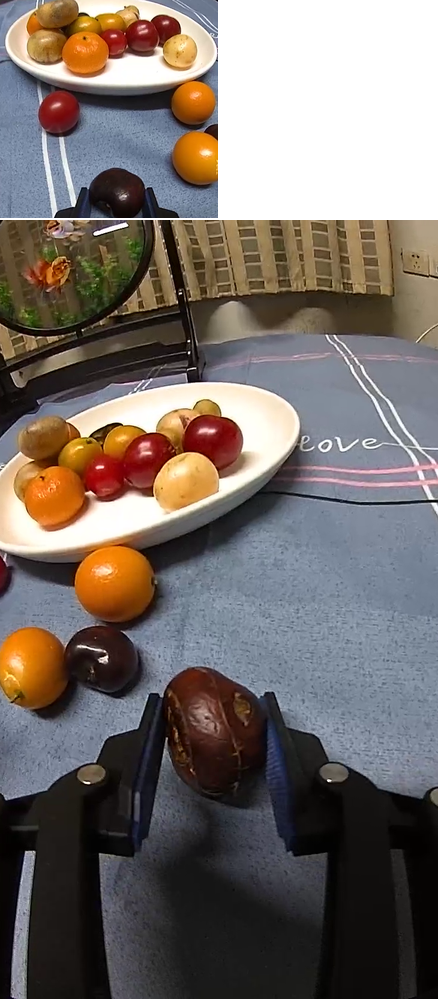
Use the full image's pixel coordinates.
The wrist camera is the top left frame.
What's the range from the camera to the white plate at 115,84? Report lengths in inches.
5.9 inches
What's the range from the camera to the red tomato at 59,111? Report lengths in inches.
5.6 inches
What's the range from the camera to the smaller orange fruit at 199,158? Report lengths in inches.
4.7 inches
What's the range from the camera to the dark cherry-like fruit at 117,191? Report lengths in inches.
4.2 inches
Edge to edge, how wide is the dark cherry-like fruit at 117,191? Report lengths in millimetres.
30 millimetres
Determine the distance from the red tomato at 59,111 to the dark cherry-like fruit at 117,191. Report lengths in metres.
0.072 metres
